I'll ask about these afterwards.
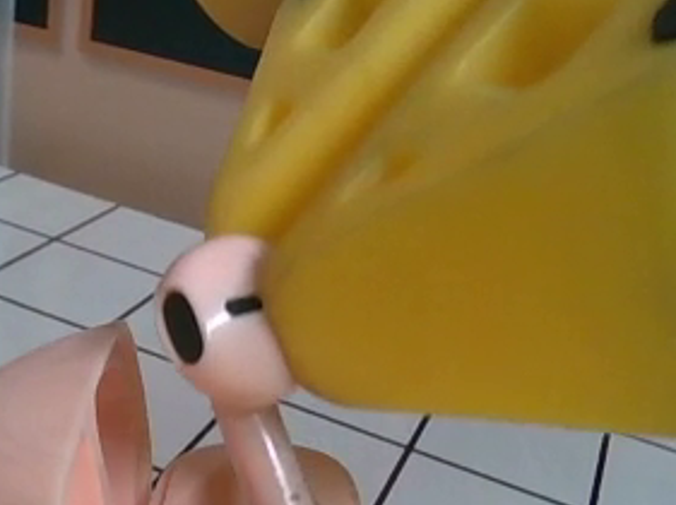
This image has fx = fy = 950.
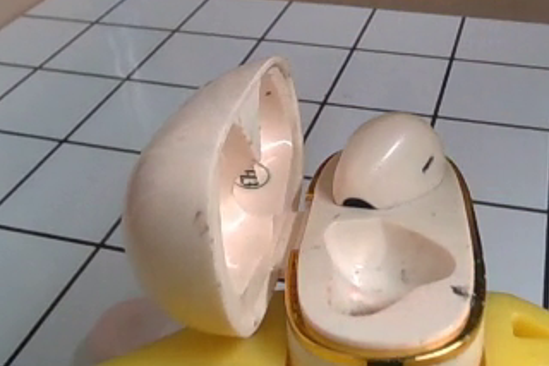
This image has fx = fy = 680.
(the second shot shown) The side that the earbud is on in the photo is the right.
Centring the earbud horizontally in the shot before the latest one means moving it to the right.
